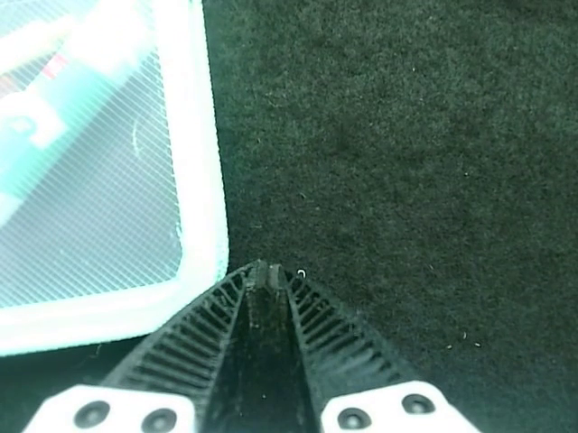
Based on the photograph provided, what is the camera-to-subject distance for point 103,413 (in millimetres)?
74

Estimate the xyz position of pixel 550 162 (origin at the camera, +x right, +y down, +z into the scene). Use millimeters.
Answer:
(90, -16, 140)

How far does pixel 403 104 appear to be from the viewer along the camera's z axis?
14.6 centimetres

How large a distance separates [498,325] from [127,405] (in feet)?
0.376

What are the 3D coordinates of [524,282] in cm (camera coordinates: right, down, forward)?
(7.9, 2.4, 13.6)

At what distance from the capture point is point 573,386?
130mm

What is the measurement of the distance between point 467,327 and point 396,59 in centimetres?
9.6

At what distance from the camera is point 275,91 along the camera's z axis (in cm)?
14.9

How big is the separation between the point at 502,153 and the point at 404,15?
0.061 metres

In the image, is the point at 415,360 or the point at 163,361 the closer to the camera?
the point at 163,361

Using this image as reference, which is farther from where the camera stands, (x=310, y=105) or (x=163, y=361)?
(x=310, y=105)

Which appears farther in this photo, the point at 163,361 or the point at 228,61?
the point at 228,61

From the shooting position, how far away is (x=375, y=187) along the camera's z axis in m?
0.142

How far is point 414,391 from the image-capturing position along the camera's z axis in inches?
3.11

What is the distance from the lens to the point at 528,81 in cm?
14.4

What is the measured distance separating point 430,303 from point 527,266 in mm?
34

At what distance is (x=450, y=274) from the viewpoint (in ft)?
0.450

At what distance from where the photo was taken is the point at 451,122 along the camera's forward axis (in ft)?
0.472

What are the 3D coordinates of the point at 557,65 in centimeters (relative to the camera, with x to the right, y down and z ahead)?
(9.6, -5.1, 14.5)

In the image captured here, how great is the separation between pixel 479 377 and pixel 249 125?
0.373ft

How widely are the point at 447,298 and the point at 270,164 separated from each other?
0.075m
